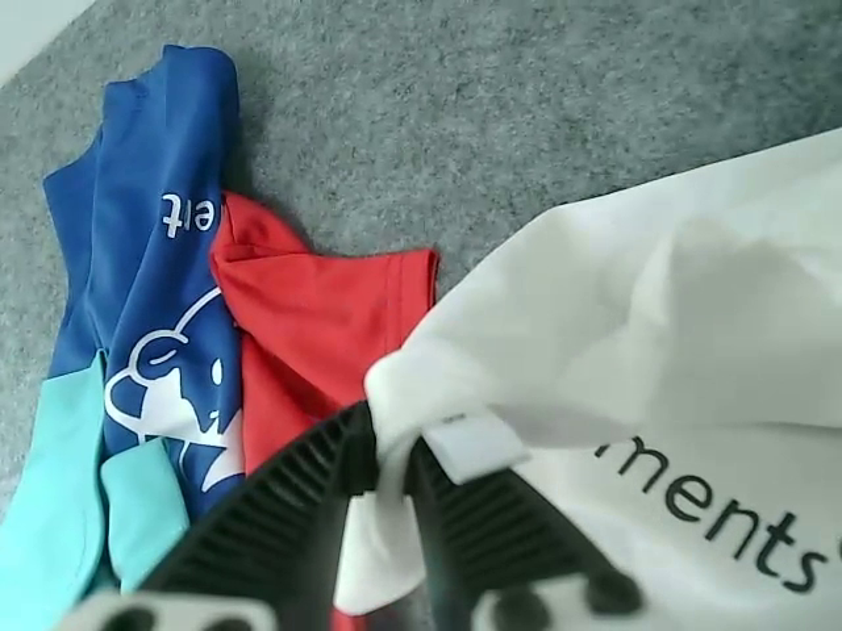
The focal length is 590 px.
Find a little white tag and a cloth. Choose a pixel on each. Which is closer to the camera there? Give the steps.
Little white tag: pixel (475, 446), depth ~ 11.0 cm
Cloth: pixel (317, 316), depth ~ 24.0 cm
Depths: 11.0 < 24.0
Answer: little white tag
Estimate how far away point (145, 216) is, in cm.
28.1
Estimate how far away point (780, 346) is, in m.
0.153
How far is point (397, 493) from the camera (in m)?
0.127
